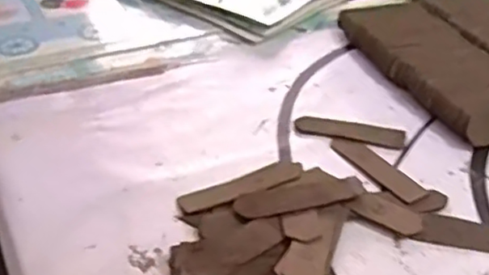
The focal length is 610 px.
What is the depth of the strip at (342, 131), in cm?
56.5
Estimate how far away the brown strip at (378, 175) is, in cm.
52.6
